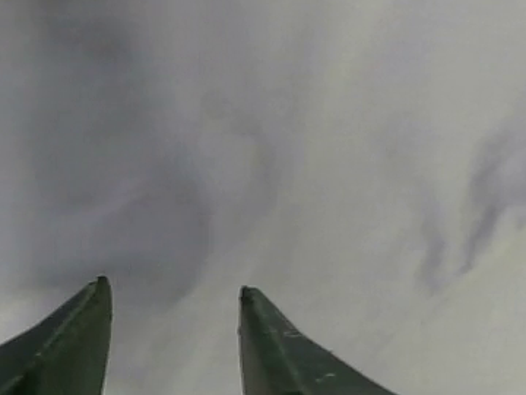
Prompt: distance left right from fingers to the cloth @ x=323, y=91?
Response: right: 4.5 centimeters

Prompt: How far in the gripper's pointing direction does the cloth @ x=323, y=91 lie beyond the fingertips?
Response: 6.6 centimeters

